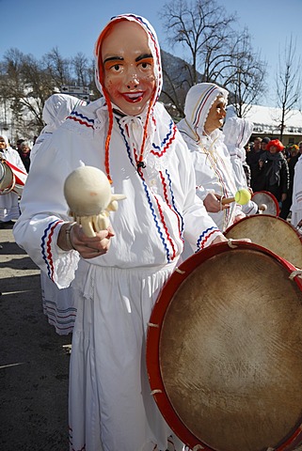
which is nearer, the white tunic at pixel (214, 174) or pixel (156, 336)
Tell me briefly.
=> Pixel (156, 336), by the look of it.
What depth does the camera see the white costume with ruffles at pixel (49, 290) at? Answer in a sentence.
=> It's 3.88 m away.
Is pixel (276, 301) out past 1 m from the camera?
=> Yes.
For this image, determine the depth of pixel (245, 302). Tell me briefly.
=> Roughly 2.25 m.
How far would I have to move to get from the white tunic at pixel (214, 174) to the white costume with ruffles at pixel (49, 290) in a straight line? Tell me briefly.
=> 1.40 m or so.
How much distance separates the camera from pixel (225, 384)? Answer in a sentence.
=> Pixel (225, 384) sits about 2.27 m away.
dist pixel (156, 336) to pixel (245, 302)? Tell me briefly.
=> About 0.39 m apart.
